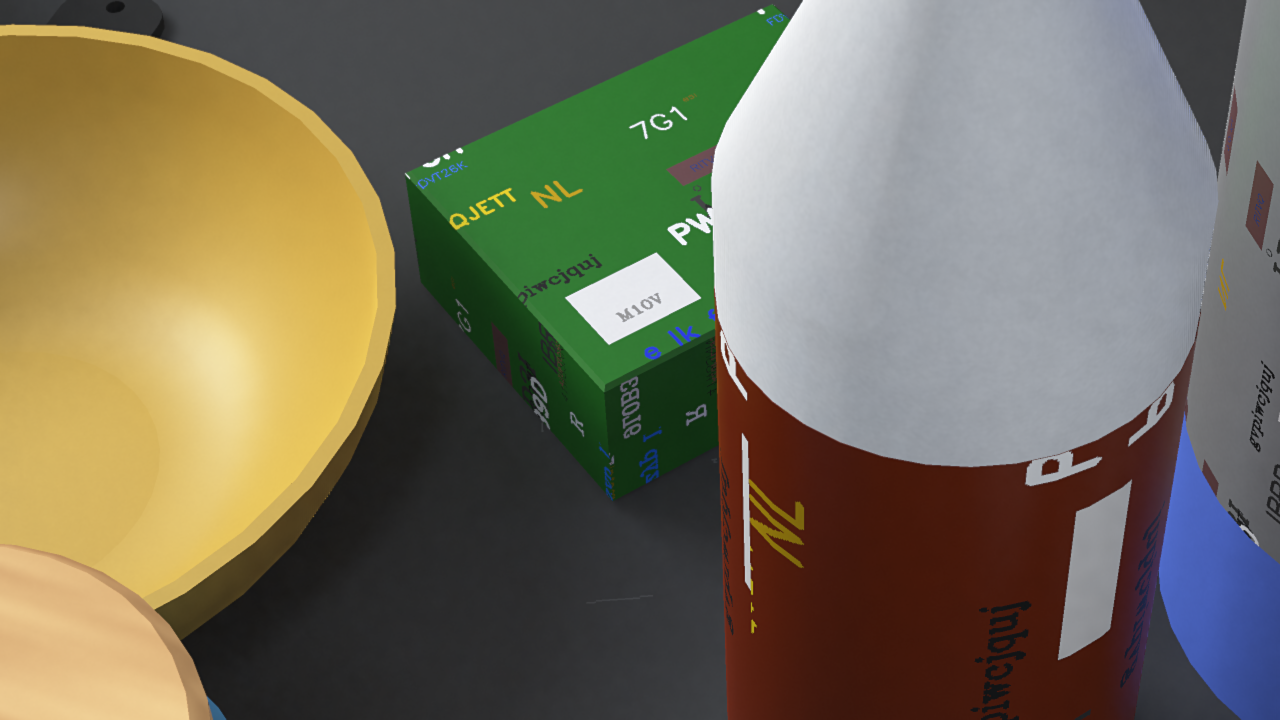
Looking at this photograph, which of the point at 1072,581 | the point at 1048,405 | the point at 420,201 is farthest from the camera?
the point at 420,201

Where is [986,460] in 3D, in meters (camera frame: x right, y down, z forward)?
(0.040, 0.012, 0.299)

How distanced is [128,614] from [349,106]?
0.250 meters

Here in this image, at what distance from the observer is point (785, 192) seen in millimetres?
291

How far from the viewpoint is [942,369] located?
28.8 centimetres

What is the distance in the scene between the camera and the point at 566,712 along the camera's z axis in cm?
41.4

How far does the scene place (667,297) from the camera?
43.6 cm

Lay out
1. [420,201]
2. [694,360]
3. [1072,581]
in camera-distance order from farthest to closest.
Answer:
1. [420,201]
2. [694,360]
3. [1072,581]

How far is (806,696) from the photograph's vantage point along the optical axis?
34.4 cm

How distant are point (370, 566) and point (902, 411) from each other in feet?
0.536

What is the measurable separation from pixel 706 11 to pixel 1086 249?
0.261 meters

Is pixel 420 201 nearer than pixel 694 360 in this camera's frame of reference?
No

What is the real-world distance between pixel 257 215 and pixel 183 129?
23mm

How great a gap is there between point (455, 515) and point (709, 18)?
141 millimetres

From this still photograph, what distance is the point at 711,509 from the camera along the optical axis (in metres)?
0.442

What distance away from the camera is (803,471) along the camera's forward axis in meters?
0.311

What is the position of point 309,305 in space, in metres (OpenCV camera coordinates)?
(-0.058, -0.010, 0.452)

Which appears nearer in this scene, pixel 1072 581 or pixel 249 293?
pixel 1072 581

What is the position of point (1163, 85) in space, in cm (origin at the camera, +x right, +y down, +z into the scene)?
(5.9, -3.1, 29.0)

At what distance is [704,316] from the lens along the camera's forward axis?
43.3 centimetres

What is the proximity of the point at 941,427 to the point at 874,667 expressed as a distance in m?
0.048

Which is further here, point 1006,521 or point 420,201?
point 420,201

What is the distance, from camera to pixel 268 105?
0.456m
